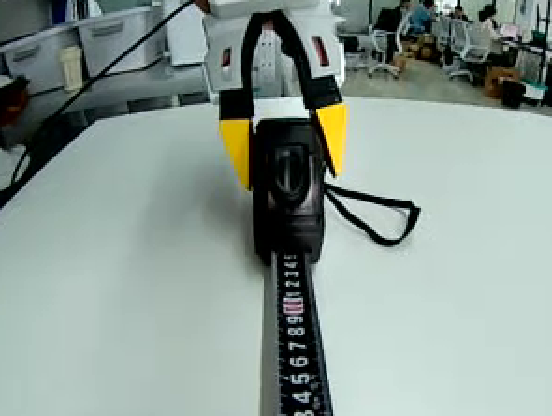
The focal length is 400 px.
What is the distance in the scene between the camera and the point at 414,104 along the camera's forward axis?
65.3 centimetres

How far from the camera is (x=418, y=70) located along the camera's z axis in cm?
496.9

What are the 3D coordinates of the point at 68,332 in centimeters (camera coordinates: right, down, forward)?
(-13.3, 7.3, 21.7)

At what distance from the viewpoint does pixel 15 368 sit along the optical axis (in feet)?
0.623

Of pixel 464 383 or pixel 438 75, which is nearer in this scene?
pixel 464 383

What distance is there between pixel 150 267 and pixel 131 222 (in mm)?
75

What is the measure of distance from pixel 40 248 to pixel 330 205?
258 millimetres

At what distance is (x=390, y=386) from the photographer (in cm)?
17.6

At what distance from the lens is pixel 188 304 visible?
237 mm

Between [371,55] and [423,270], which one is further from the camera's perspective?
[371,55]

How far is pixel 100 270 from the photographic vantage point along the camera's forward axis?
270mm

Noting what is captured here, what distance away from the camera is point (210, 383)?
0.603 feet

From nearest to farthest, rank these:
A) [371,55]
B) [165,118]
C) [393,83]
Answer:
[165,118] → [393,83] → [371,55]

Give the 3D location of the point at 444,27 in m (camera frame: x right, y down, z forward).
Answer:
(2.235, -2.605, 4.760)

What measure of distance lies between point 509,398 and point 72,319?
10.41 inches

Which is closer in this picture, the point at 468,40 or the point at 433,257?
the point at 433,257

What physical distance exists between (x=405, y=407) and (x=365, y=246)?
0.135 metres

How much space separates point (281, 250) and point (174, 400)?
0.109m

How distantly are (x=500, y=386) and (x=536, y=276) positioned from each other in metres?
0.115

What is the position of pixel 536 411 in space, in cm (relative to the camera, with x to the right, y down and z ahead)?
(13.2, 9.9, 14.9)

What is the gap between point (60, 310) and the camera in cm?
23.5

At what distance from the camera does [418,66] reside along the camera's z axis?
205.03 inches

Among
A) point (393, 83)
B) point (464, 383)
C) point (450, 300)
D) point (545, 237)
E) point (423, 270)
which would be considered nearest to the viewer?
point (464, 383)
